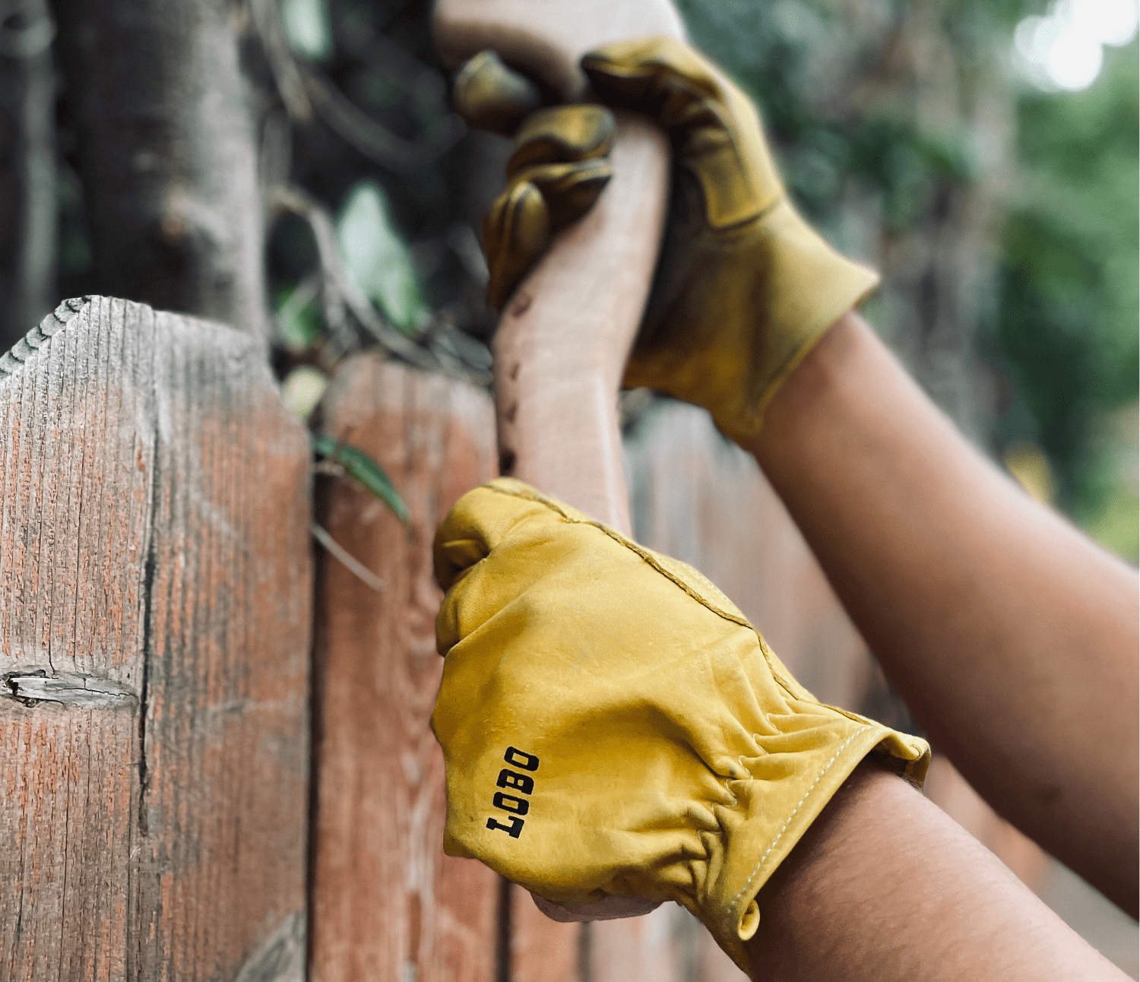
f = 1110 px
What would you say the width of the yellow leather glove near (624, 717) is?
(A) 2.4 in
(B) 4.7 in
(B) 4.7 in
